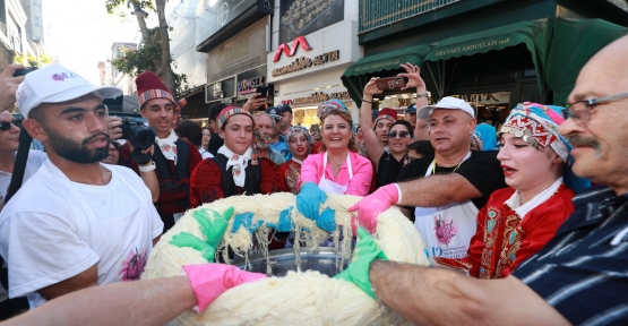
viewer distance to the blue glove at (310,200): 4.6 feet.
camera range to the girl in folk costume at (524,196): 4.2 feet.
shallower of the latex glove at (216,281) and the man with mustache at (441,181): The latex glove.
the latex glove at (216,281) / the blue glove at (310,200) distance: 1.9 feet.
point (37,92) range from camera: 3.8 feet.
